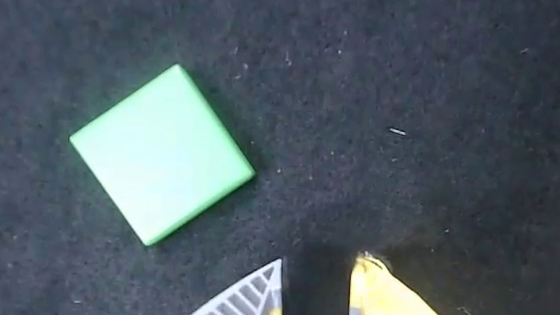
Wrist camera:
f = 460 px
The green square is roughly 3.5 centimeters across.
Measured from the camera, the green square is 11.8 centimeters away.
